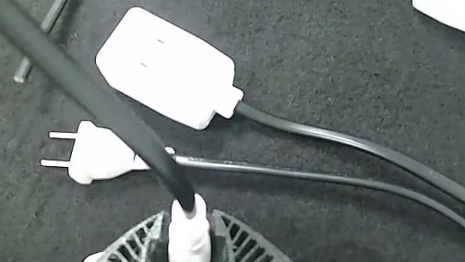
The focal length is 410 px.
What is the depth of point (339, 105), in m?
0.161
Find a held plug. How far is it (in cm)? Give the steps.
Position in the image: (188, 246)
Edges: (168, 250), (210, 246)
Size in pixels = √((210 - 168)² + (250 - 246)²) = 42 px
Physical size ≈ 1.2 cm
Depth = focal length × physical size / size in pixels = 410 × 1.2 / 42 = 11.7 cm
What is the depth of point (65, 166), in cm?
16.8
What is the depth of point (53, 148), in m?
0.171
